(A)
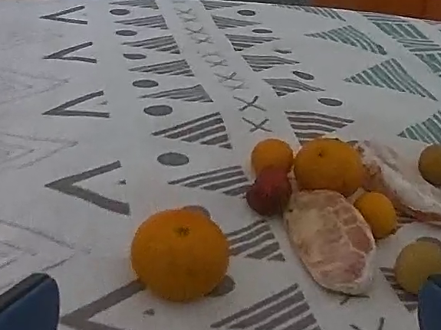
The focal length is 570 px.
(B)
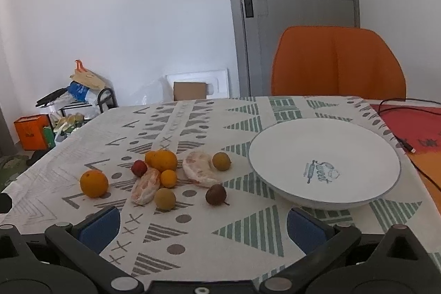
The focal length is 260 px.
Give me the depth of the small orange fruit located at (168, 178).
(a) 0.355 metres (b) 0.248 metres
a
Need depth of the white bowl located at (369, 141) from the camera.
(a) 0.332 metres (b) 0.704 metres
a
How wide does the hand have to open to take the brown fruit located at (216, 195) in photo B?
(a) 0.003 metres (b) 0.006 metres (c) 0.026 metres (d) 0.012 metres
c
